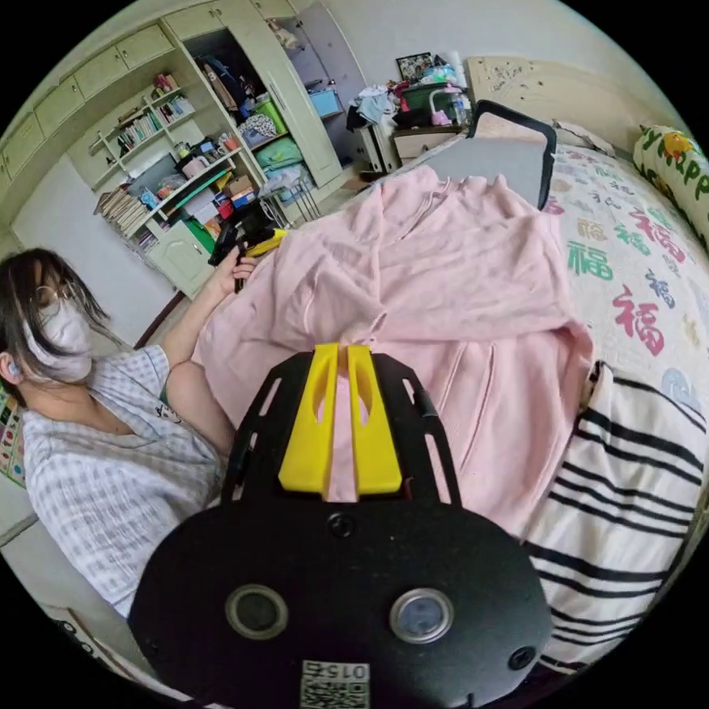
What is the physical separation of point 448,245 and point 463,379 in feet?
0.775

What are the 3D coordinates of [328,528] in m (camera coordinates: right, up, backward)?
(-0.006, -0.041, -0.044)

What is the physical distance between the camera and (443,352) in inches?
9.63

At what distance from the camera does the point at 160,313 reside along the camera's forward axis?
1925 mm

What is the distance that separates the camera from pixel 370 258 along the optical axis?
13.71 inches

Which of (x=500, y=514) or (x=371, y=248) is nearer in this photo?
(x=500, y=514)

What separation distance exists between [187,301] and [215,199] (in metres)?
1.087

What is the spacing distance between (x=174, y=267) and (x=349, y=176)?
2081 mm

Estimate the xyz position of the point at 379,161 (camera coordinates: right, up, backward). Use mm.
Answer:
(244, 1743, -1603)

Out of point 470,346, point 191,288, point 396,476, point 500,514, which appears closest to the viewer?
point 396,476

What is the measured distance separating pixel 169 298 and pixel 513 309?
2.863m

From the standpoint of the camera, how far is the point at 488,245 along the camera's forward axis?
30.6 centimetres

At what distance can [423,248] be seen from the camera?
34.0 centimetres

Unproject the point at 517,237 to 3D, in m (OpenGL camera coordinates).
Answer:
(0.267, 0.186, -0.283)

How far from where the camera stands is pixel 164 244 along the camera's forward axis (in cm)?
132.7

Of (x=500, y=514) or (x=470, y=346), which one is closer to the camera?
(x=500, y=514)

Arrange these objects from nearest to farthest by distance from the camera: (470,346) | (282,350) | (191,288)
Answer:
(470,346) → (282,350) → (191,288)

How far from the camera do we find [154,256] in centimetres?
131.0

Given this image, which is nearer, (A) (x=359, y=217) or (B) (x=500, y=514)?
(B) (x=500, y=514)

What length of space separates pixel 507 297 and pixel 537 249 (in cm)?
11.9

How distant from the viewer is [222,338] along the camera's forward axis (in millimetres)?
389

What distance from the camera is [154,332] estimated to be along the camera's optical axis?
194.4 centimetres

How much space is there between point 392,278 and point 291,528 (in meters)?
0.327
